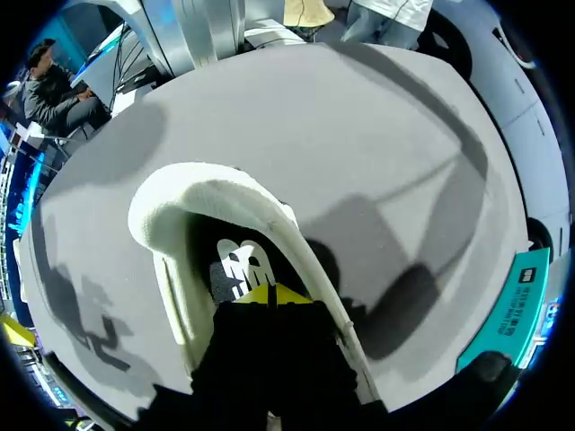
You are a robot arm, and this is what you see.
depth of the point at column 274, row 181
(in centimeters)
17.6 centimeters
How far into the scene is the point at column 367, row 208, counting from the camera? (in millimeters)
176 millimeters
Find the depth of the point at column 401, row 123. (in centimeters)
20.1 centimeters
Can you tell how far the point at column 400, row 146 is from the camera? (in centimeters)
19.3 centimeters
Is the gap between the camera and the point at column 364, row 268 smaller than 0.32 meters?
yes
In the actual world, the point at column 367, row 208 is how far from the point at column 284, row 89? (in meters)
0.172 meters
